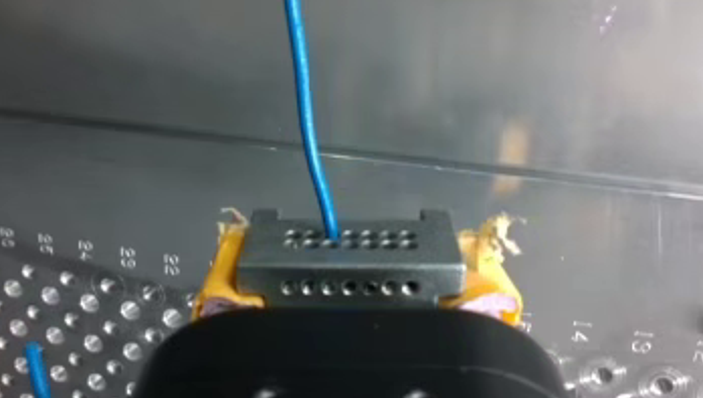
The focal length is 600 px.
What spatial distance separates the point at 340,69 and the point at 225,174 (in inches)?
2.40

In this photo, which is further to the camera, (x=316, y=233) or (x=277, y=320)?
(x=316, y=233)

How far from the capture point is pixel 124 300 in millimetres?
259

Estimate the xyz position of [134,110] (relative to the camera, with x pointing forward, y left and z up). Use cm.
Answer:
(23.3, 8.3, 3.4)

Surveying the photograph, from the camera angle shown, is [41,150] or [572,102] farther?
[41,150]

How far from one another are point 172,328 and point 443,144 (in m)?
0.140

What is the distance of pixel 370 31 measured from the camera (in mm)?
203

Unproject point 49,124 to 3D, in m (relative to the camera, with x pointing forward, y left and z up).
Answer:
(0.244, 0.122, 0.030)

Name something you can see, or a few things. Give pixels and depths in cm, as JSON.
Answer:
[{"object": "connector", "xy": [346, 239], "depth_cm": 11.9}]

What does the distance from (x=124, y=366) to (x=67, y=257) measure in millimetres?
55

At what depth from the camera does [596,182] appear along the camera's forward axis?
19.8 centimetres

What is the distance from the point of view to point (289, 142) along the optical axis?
0.724ft

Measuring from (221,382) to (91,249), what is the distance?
20.5cm

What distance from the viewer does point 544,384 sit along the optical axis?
0.077 m

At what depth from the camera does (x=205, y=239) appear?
24.1 centimetres

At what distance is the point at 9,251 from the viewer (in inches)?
10.56

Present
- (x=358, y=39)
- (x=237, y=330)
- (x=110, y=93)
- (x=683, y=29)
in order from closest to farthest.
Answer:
(x=237, y=330), (x=683, y=29), (x=358, y=39), (x=110, y=93)

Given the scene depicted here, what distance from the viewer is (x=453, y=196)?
0.693 feet
